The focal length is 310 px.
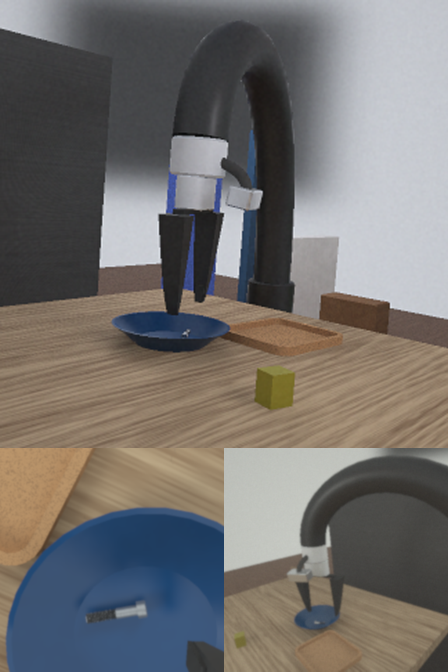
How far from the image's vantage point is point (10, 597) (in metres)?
0.176

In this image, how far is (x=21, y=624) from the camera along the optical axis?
157mm

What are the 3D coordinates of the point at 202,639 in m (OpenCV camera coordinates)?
(0.050, 0.045, 0.174)

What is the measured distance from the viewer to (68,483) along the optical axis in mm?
153

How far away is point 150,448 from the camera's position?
0.160 meters

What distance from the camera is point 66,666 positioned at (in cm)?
17.4

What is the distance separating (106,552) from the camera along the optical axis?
158 millimetres

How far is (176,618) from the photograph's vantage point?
0.172 meters

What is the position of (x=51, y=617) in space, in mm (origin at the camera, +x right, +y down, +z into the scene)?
(-32, 31, 166)

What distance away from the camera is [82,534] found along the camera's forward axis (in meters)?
0.147

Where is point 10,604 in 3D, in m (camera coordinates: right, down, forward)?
(-0.058, 0.026, 0.177)

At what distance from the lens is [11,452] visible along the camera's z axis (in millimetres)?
159
